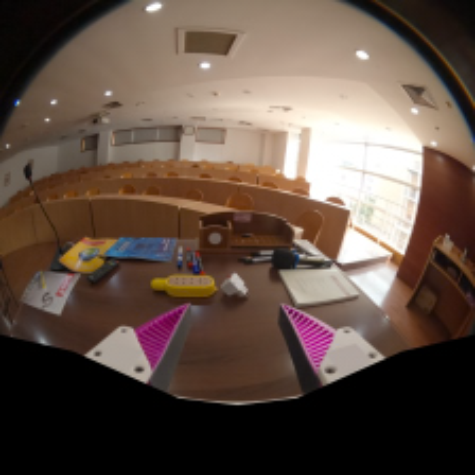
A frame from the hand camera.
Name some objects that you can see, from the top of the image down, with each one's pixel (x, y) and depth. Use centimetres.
1. wooden chair: [128, 189], 298.2 cm
2. wooden chair: [151, 189], 297.5 cm
3. wooden chair: [194, 194], 270.0 cm
4. wooden chair: [240, 200], 277.2 cm
5. wooden chair: [310, 221], 215.0 cm
6. wooden desk organizer: [230, 232], 72.6 cm
7. blue book: [160, 249], 70.8 cm
8. yellow book: [85, 257], 54.3 cm
9. black microphone: [283, 257], 65.6 cm
10. black remote control: [96, 276], 44.4 cm
11. white notebook: [304, 287], 55.6 cm

